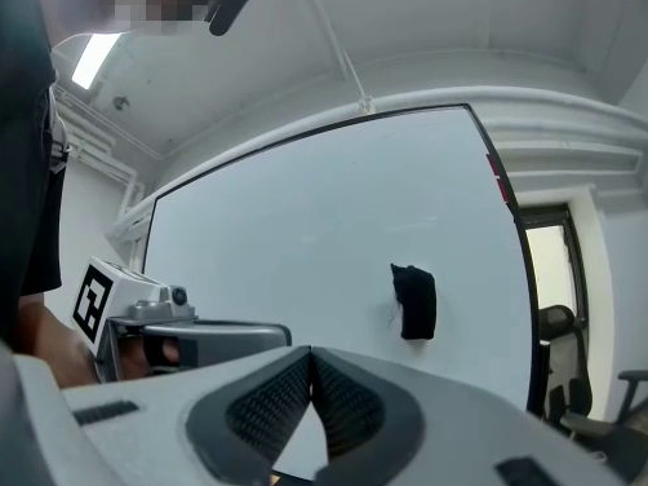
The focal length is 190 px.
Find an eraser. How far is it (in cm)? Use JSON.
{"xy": [413, 300], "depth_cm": 31.9}
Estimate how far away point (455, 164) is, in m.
0.373
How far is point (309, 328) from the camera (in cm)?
39.6
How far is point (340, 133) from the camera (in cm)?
48.7
